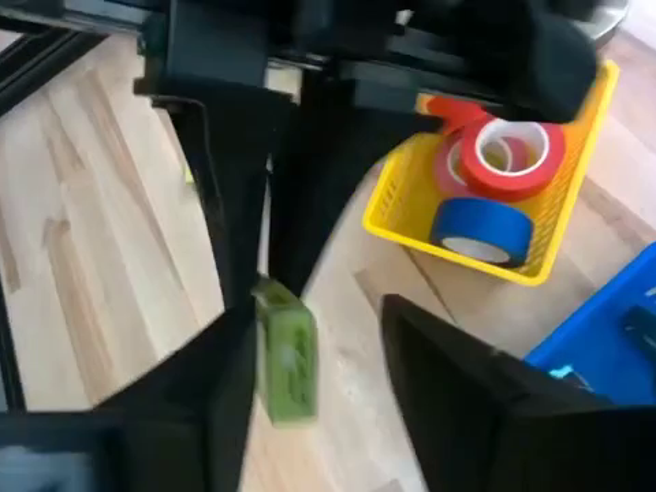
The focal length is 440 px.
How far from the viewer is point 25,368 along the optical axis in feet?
1.30

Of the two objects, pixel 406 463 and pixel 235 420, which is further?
pixel 406 463

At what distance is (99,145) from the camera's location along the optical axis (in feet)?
1.50

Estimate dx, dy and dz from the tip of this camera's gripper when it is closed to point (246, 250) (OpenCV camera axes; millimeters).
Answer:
(-24, -17, 18)

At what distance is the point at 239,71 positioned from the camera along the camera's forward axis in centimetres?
10.2

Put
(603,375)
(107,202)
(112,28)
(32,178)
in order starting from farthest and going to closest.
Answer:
(32,178)
(107,202)
(603,375)
(112,28)

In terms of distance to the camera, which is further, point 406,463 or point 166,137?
point 166,137

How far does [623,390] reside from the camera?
0.28 meters

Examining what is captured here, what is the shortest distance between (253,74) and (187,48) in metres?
0.02

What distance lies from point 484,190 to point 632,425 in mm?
272

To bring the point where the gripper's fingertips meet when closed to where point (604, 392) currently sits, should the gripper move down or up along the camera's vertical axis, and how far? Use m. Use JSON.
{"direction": "down", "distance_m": 0.071}

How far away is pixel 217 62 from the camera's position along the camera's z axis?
99 mm

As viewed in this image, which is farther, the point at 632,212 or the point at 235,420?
the point at 632,212

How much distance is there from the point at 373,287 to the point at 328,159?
0.22m

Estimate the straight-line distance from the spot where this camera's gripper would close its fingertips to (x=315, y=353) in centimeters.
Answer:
0.9

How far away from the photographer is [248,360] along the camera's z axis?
3.37 inches

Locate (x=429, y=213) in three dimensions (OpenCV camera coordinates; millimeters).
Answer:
(75, -24, 343)

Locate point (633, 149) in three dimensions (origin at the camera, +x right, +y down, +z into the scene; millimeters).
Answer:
(211, -67, 327)

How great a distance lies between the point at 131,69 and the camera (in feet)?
1.58

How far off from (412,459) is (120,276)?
0.29 meters

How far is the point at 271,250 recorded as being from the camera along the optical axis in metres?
0.15

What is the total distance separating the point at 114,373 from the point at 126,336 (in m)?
0.03

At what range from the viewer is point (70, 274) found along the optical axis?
41.5 centimetres

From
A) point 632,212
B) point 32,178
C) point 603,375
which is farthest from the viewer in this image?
point 32,178

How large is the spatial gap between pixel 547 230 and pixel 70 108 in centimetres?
50.0

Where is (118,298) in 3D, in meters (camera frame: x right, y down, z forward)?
(-0.194, 0.049, 0.394)

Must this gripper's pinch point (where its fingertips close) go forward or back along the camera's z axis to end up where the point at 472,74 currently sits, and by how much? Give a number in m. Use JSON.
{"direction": "forward", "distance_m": 0.034}
